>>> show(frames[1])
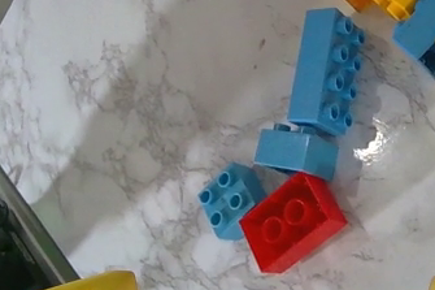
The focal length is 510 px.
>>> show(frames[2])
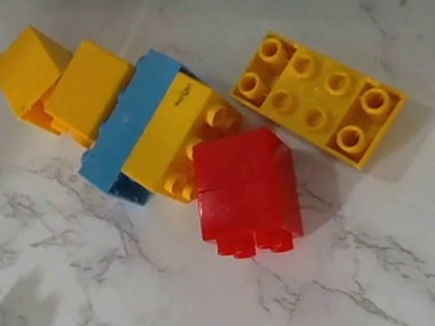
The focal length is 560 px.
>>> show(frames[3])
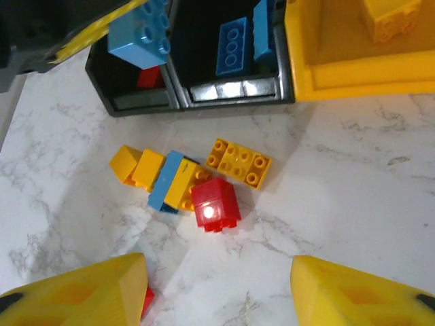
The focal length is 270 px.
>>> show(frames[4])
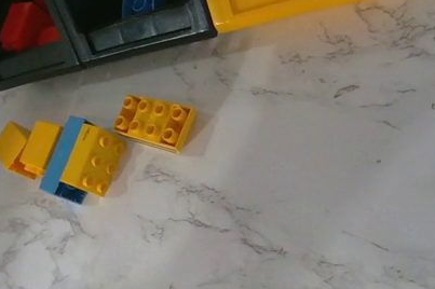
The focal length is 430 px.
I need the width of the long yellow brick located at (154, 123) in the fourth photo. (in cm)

3.2 cm

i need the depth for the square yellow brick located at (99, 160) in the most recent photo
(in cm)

31.8 cm

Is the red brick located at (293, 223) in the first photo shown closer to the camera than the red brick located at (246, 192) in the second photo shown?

no

